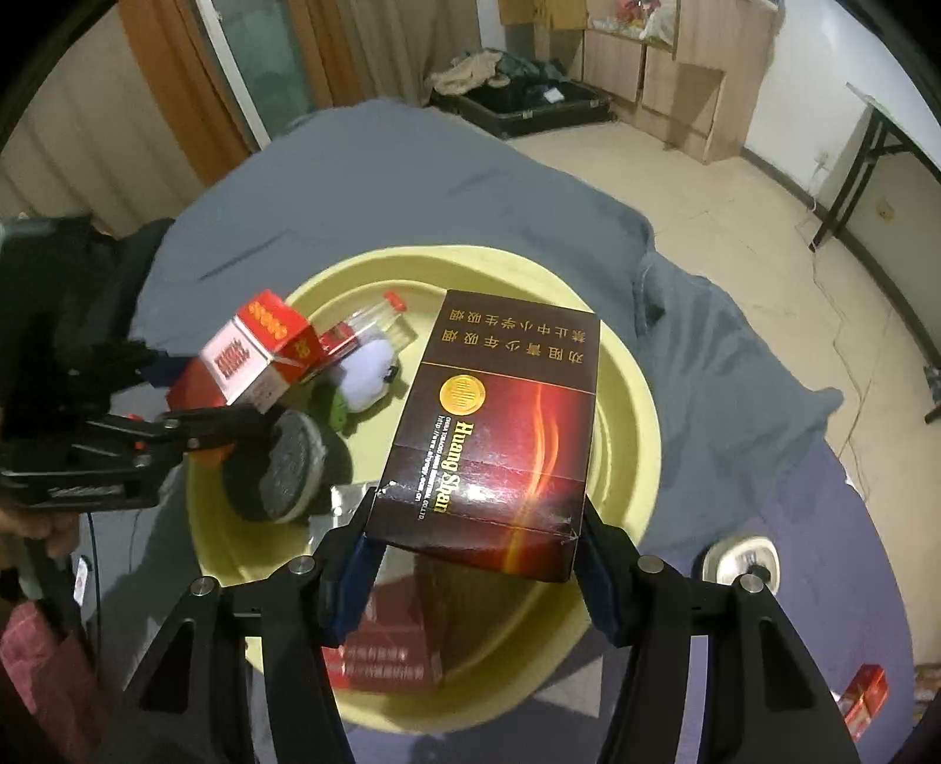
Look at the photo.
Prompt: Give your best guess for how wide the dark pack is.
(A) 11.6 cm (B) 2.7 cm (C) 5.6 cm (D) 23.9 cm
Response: C

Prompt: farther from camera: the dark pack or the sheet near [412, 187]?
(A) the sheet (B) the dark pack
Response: A

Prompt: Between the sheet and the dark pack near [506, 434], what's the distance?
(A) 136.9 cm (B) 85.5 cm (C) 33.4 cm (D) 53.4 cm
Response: C

